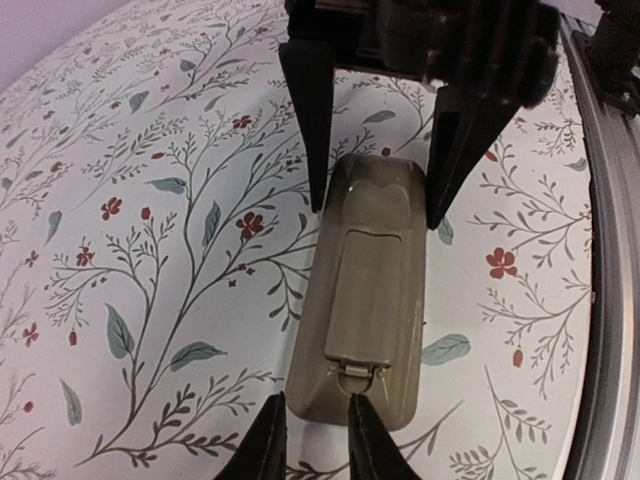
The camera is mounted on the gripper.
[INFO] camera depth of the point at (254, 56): 27.7 centimetres
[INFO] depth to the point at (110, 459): 11.0 centimetres
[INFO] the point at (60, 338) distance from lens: 14.1 centimetres
